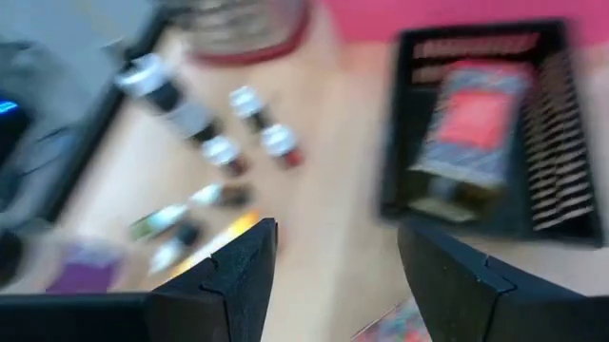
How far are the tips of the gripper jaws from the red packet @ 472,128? about 4.3 in
